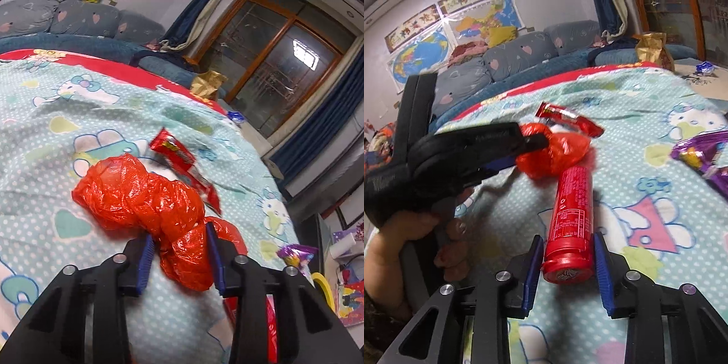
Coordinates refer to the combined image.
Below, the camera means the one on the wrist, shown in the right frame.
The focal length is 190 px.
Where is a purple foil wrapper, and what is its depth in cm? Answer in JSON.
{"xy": [710, 157], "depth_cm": 12.6}
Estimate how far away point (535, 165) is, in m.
0.19
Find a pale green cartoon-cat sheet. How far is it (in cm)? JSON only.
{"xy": [704, 277], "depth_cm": 9.3}
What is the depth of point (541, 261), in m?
0.10
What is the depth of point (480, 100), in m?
1.62
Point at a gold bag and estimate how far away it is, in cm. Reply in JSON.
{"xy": [651, 49], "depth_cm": 65.3}
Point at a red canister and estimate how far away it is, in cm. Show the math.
Pixel: (571, 212)
Opposite edges: (549, 225), (592, 224)
Span in the image = √((592 - 549)² + (225 - 224)²) = 43 px
True span ≈ 2.8 cm
Depth = focal length × true span / span in the image = 190 × 2.8 / 43 = 12.4 cm
